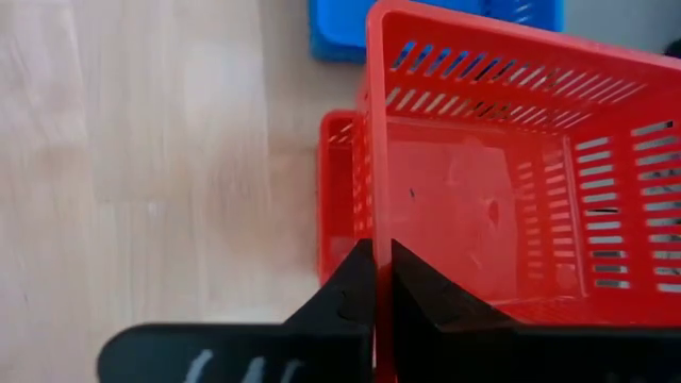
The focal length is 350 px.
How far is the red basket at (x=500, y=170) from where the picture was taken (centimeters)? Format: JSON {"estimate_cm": 18.3}
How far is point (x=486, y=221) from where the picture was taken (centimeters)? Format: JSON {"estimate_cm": 17.8}
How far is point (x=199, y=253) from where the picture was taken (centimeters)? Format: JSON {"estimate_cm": 19.7}
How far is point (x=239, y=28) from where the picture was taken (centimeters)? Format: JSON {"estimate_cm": 19.9}
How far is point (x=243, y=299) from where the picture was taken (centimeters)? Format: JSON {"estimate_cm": 20.7}
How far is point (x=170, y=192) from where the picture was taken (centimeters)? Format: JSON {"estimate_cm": 19.0}
